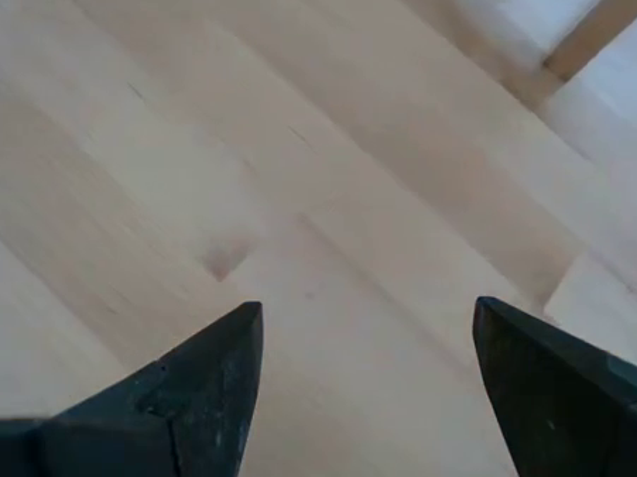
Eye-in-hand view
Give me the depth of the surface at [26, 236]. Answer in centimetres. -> ~17.7 centimetres
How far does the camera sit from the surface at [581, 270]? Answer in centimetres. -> ~21.9 centimetres
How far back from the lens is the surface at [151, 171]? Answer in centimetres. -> ~19.5 centimetres
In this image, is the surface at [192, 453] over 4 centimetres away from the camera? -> Yep
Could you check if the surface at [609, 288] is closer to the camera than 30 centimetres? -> Yep
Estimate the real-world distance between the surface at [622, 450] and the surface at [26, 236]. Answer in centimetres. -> ~19.6 centimetres
